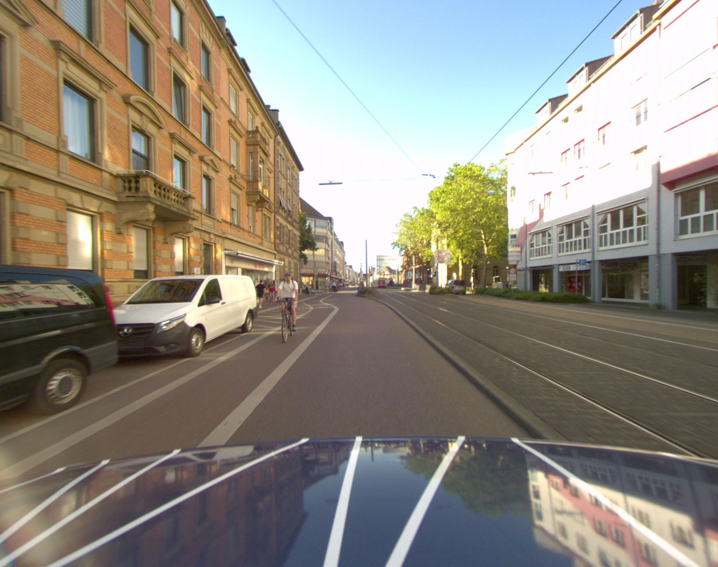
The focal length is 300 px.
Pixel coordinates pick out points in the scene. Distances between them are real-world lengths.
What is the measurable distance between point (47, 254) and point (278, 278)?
2184cm

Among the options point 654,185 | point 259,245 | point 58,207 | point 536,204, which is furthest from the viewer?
point 536,204

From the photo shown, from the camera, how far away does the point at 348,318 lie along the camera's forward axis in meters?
13.9

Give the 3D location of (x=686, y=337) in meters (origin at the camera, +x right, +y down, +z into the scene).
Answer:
(10.03, 1.67, 9.25)

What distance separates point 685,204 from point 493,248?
83.1 ft

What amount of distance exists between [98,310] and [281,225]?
28.0 m

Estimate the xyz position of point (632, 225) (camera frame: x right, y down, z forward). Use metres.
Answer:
(19.16, -4.08, 21.22)

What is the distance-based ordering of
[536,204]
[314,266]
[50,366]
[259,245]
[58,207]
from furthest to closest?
[314,266], [536,204], [259,245], [58,207], [50,366]

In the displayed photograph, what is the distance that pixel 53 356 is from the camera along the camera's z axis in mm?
3732

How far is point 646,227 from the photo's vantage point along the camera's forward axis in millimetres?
17619

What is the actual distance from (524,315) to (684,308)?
12.2 m

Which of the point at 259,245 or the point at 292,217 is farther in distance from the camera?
the point at 292,217

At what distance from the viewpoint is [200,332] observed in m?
6.83

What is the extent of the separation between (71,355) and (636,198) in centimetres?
2560

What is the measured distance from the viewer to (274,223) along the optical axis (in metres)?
28.7

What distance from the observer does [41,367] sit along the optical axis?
367 cm

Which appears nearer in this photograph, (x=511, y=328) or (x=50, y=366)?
(x=50, y=366)

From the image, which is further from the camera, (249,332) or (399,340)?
(249,332)

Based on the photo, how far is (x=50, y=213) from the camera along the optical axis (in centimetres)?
815

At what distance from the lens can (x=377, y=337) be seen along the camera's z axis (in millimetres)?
9198

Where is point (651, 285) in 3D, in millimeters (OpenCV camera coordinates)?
(16692, 154, 17277)

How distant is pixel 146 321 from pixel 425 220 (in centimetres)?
4858

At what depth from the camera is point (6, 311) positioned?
3406 mm
